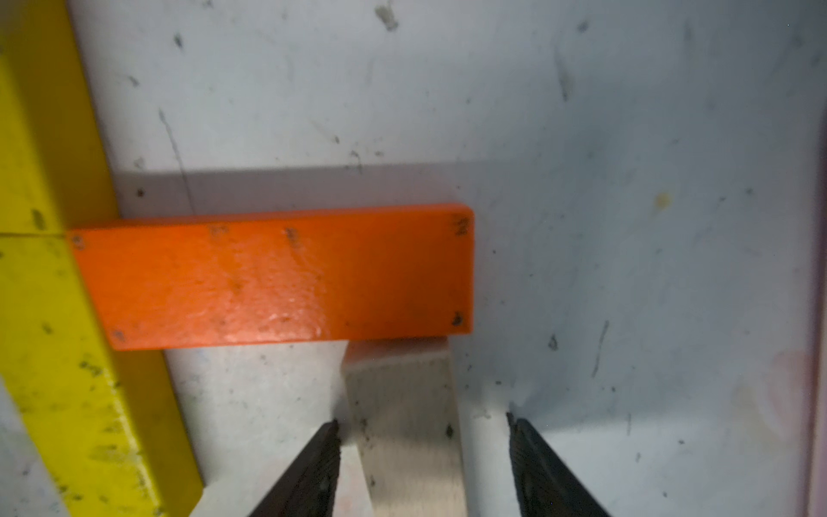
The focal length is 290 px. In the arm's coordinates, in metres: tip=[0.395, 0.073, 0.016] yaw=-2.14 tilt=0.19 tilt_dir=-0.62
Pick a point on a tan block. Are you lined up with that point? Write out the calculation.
Tan block: pixel (403, 403)
Where the gripper would land: (418, 433)
Offset right in the picture ≈ -0.004 m
Offset up in the picture ≈ 0.021 m
Picture right, in the arm's axes = (cos(yaw), sin(yaw)) = (cos(-2.14), sin(-2.14)) = (-0.539, -0.842)
Picture up, in the arm's axes = (-sin(yaw), cos(yaw)) = (0.842, -0.539)
Move = offset right × picture right + offset up × picture up = -0.004 × (-0.539, -0.842) + 0.021 × (0.842, -0.539) = (0.020, -0.008) m
Target = tip + move = (0.395, 0.073) + (0.020, -0.008) = (0.415, 0.065) m
Length of the move = √(0.020² + (-0.008)²) = 0.022 m
Lined up (within 0.02 m)? 0.022 ≥ 0.02, so no
